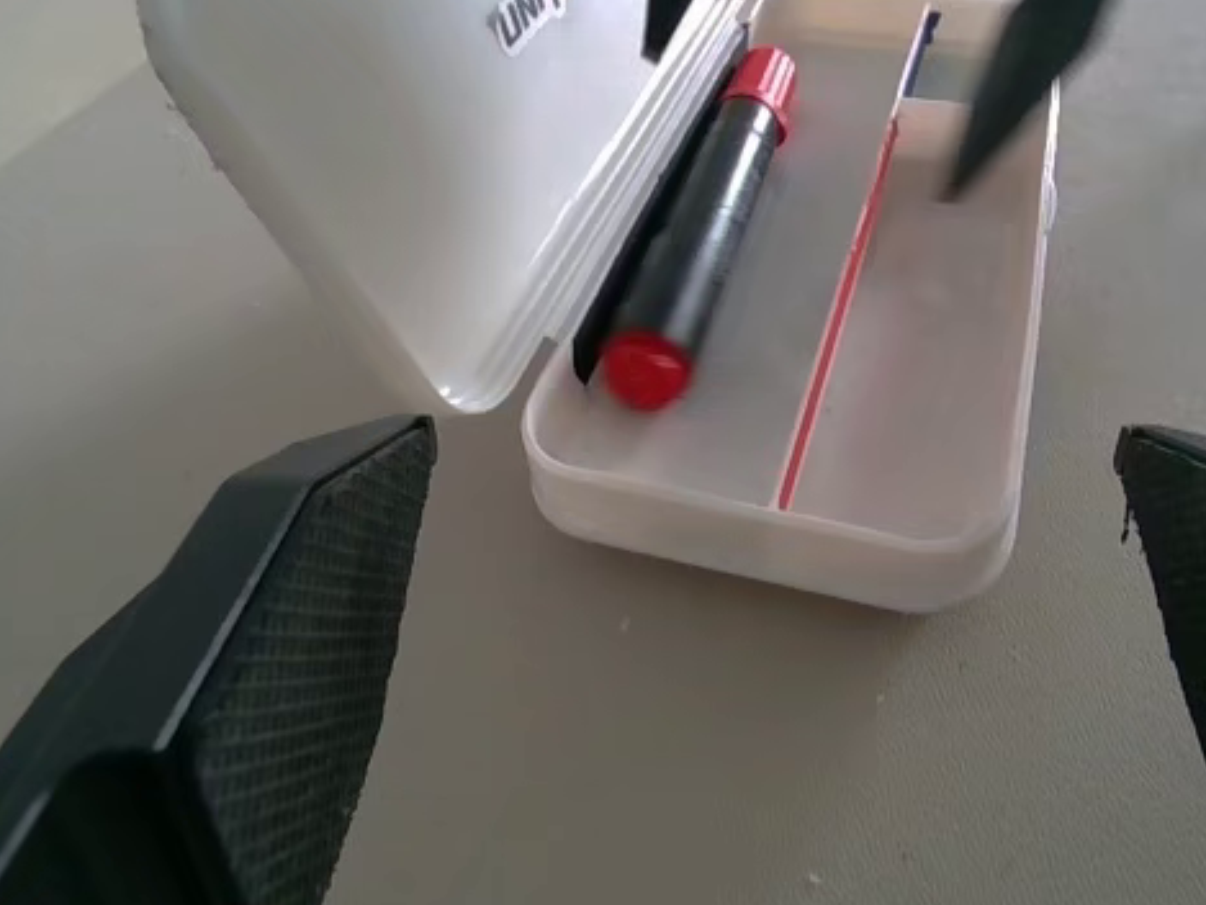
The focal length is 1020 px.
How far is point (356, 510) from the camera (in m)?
0.08
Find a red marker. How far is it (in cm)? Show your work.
Location: (695, 230)
Endpoints: (664, 213), (738, 242)
Apparent size = √((738 - 664)² + (242 - 213)²) = 79 px
Actual size ≈ 1.8 cm
Depth = focal length · actual size / apparent size = 1020 · 1.8 / 79 = 23.2 cm
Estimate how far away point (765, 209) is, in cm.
24.2
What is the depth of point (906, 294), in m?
0.22
